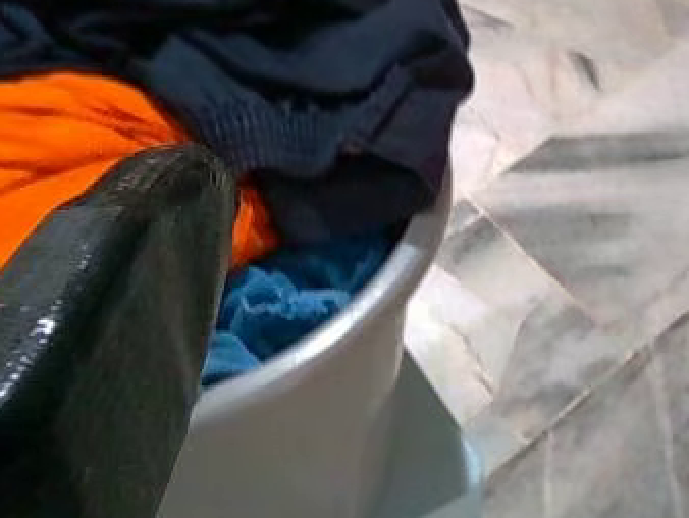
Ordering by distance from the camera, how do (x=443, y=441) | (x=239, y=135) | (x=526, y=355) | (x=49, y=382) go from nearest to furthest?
(x=49, y=382) < (x=239, y=135) < (x=443, y=441) < (x=526, y=355)

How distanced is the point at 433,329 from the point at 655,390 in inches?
11.19

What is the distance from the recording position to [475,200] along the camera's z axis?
3.986 feet

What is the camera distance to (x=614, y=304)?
3.509 feet

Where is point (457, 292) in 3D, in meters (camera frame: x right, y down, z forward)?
(0.150, 0.045, 1.108)

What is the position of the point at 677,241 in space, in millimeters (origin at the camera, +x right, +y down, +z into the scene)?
(466, -22, 1127)

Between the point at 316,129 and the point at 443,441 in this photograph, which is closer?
the point at 316,129

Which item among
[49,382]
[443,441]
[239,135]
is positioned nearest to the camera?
[49,382]

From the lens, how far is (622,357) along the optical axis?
101.6 cm

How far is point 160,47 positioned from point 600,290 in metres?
0.816

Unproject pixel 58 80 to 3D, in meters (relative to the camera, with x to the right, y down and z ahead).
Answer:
(-0.121, -0.076, 0.368)

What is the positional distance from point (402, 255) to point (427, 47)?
10.4 centimetres

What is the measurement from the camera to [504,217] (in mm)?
1190

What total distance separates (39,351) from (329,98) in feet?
1.063

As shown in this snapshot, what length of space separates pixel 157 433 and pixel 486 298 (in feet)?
3.424

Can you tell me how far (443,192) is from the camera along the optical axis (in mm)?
396

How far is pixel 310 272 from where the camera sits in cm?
38.0

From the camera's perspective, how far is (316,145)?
0.365 metres

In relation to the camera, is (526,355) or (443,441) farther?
(526,355)

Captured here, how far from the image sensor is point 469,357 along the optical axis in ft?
3.427

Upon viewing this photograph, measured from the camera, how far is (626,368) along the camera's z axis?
1008 mm

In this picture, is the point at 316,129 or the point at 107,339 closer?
the point at 107,339

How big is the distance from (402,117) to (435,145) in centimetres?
2.1
